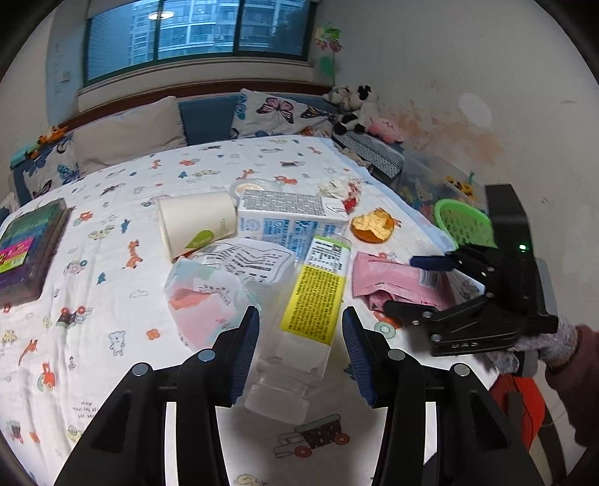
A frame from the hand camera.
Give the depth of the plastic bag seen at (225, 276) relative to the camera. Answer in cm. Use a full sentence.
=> From where the picture was taken, the plastic bag seen at (225, 276) is about 16.5 centimeters away.
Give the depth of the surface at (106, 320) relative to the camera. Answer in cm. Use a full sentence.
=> From where the picture was taken, the surface at (106, 320) is about 16.9 centimeters away.
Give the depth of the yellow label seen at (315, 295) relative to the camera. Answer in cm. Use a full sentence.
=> From where the picture was taken, the yellow label seen at (315, 295) is about 16.5 centimeters away.
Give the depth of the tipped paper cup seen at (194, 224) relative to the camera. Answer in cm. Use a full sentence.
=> From where the picture was taken, the tipped paper cup seen at (194, 224) is about 21.7 centimeters away.
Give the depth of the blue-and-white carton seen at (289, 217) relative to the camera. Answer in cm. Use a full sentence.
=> From where the picture was taken, the blue-and-white carton seen at (289, 217) is about 21.5 centimeters away.
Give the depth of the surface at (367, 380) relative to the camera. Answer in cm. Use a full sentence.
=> From where the picture was taken, the surface at (367, 380) is about 7.3 centimeters away.
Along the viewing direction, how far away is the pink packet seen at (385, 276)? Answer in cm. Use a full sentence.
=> The depth at the pink packet seen at (385, 276) is 22.4 centimeters.
